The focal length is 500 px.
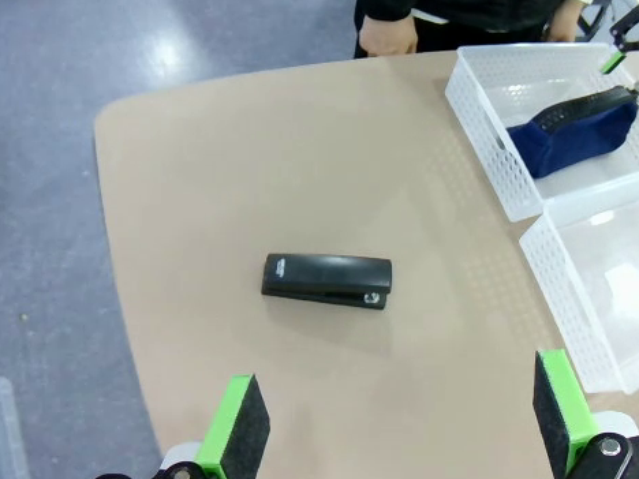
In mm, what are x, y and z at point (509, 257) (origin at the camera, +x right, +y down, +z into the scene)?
(212, 20, 525)

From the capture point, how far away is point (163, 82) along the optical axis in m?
1.628

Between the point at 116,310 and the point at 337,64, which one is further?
the point at 116,310

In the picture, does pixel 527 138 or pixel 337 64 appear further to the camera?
pixel 337 64

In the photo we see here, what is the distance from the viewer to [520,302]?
506mm

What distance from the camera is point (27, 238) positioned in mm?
1329

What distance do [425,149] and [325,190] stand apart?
13.5 centimetres

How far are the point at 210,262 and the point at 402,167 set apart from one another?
0.772 ft

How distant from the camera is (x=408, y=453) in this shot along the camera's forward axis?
1.399ft

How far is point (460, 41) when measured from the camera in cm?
80.4

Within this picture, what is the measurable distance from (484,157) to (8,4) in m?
2.116

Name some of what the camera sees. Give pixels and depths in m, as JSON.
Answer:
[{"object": "stapler", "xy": [327, 280], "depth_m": 0.428}]

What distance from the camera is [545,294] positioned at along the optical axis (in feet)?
1.672

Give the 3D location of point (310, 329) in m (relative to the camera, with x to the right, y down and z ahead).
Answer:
(-0.009, 0.084, 0.459)

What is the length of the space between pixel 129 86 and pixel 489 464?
1619 millimetres

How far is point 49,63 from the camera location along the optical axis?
5.211 ft

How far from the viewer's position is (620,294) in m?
0.532

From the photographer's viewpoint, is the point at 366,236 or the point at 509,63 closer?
the point at 366,236
